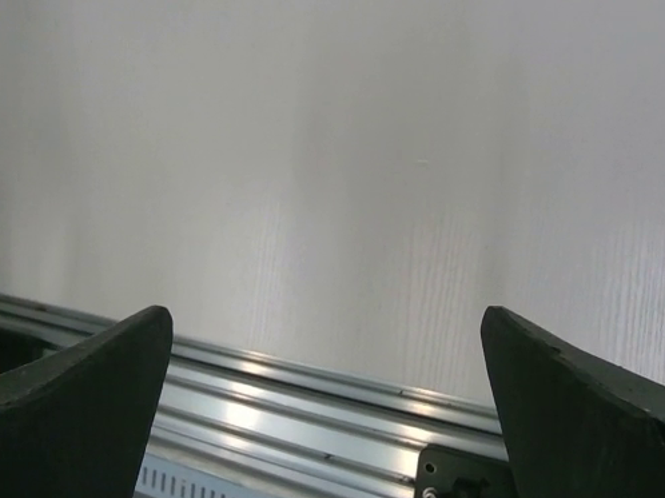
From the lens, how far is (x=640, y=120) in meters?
0.34

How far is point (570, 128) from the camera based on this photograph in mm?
360

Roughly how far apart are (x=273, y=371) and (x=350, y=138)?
0.680 feet

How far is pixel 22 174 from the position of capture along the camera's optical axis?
56.7cm

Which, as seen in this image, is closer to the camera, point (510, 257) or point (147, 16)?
point (510, 257)

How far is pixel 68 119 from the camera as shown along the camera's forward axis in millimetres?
539

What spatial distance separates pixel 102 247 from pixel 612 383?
0.52m

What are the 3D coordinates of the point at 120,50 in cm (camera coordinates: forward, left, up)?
(51.2, 20.9, 19.7)

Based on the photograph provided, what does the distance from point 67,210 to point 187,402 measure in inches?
9.32

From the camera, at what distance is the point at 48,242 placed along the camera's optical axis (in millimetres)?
552

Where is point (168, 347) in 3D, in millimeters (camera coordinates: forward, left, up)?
(148, 46, -28)

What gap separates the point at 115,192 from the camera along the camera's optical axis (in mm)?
516

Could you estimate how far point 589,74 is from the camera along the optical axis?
0.35 m

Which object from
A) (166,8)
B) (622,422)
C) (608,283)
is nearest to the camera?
(622,422)

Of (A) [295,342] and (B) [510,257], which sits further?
(A) [295,342]

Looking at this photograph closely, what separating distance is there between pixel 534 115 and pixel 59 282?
18.99 inches

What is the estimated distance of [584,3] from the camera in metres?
0.35

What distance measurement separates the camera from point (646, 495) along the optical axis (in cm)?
7.2

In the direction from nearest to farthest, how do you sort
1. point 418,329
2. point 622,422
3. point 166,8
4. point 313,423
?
point 622,422 < point 418,329 < point 313,423 < point 166,8

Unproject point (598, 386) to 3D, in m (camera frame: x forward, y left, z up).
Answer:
(0.087, -0.045, -0.023)

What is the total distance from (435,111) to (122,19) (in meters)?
0.33

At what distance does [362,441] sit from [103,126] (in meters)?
0.39

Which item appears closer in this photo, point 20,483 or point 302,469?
point 20,483
